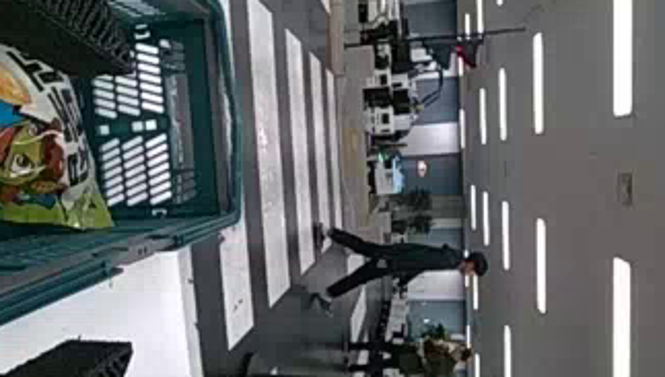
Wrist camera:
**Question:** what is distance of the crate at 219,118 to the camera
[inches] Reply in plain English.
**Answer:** From the viewpoint of this photo, the crate at 219,118 is 16.0 inches away.

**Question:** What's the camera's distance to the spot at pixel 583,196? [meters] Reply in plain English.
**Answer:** The depth of the spot at pixel 583,196 is 4.607 meters.

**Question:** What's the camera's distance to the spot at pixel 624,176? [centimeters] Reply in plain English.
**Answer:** The camera is separated from the spot at pixel 624,176 by 370.6 centimeters.

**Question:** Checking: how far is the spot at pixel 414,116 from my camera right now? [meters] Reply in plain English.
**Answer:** From the lens, the spot at pixel 414,116 is about 10.107 meters away.

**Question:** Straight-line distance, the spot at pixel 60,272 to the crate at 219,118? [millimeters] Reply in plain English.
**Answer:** A string stretched from the spot at pixel 60,272 to the crate at 219,118 would measure 229 millimeters.

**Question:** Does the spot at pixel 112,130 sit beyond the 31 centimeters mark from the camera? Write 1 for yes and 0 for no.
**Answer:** 1

